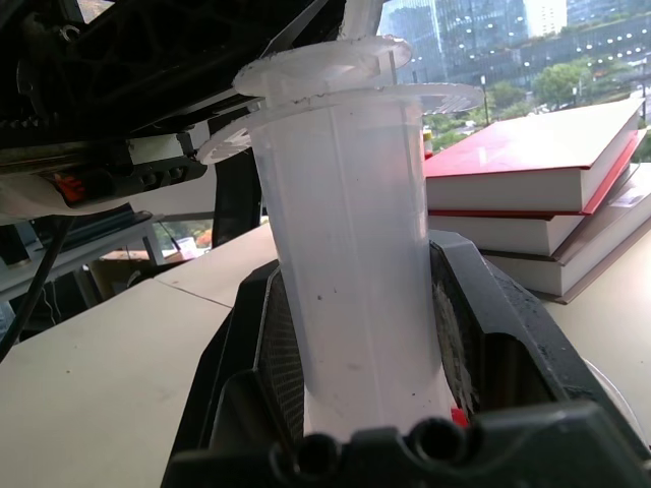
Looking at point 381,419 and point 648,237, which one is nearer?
point 381,419

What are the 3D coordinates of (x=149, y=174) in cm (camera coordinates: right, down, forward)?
(-5.3, -2.1, 12.3)

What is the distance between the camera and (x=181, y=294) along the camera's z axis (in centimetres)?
51.6

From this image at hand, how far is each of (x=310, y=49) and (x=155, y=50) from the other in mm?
32

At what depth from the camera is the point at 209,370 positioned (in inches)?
2.50

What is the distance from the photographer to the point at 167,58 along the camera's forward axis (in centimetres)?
7.8

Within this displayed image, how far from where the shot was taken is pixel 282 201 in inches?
3.05

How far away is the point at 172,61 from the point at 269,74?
21 millimetres

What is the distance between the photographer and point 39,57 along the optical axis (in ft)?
0.294

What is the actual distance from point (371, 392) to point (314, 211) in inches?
1.63

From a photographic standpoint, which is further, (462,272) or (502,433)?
(462,272)

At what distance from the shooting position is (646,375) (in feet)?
0.788

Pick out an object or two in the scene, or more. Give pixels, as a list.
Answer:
- clear barrel (347, 276)

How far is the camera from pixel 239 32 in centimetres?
7.2

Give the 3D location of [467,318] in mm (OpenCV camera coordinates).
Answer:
(24, 12, 66)

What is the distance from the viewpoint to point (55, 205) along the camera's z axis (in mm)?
119

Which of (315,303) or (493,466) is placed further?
(315,303)

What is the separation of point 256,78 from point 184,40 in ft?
0.055
